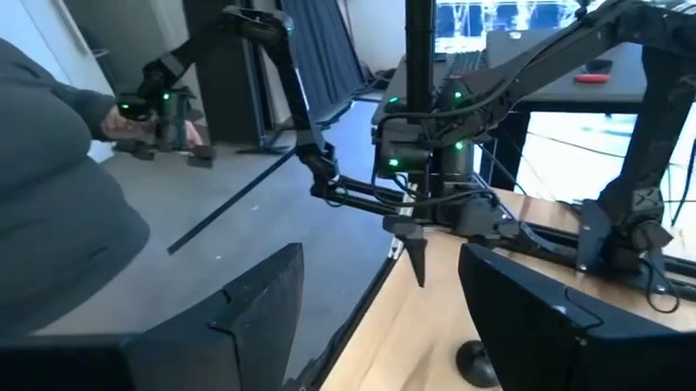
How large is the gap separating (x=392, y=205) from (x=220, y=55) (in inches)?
95.94

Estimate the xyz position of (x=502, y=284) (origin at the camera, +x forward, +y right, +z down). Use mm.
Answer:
(81, 34, 20)

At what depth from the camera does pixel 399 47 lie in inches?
141.81

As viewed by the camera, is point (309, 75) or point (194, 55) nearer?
point (194, 55)

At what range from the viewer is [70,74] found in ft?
9.850

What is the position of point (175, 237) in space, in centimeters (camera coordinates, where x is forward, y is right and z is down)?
(223.6, -114.4, 25.5)

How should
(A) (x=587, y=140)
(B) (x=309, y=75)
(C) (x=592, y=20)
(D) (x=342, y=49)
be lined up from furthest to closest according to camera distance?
(D) (x=342, y=49)
(B) (x=309, y=75)
(A) (x=587, y=140)
(C) (x=592, y=20)

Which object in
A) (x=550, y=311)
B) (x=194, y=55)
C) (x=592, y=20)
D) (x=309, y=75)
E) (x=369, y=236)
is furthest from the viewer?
(x=309, y=75)

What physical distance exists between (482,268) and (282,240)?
207.6cm

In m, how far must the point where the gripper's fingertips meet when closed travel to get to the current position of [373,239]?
1.939

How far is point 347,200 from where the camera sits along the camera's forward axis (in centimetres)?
84.8

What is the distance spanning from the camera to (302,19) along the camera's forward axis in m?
2.762

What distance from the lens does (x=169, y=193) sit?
8.701ft

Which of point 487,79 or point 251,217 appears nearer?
point 487,79

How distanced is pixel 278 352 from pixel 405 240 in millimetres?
400

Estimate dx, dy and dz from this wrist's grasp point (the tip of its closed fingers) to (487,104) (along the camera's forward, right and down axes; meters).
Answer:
(0.313, 0.149, -0.130)

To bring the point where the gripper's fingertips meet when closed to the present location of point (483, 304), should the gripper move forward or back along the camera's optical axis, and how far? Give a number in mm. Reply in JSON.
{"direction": "back", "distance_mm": 18}

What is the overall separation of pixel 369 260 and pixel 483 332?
1848mm

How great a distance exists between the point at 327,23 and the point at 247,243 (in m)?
2.050

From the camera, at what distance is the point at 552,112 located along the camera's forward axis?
90.8cm

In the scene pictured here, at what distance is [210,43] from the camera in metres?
0.588

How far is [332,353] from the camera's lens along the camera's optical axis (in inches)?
21.82

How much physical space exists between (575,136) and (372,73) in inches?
82.65

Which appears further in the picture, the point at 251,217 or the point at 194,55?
the point at 251,217

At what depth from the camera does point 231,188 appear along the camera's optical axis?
2.621 metres

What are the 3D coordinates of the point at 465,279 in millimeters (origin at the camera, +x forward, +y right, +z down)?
(102, 32, 24)

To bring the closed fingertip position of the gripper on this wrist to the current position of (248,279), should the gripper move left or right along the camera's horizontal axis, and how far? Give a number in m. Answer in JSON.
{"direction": "left", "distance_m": 0.034}
